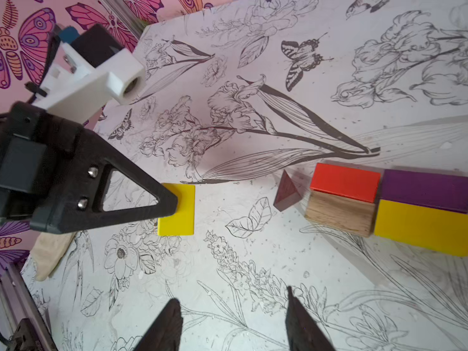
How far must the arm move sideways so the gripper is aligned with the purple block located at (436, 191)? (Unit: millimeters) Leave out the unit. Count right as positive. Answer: 174
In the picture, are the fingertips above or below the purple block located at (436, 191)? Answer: below
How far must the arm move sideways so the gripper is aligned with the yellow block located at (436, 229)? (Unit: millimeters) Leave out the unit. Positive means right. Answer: 166
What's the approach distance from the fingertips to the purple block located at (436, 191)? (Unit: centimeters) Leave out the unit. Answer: 10.3
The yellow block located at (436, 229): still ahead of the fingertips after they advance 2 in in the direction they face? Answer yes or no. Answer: yes
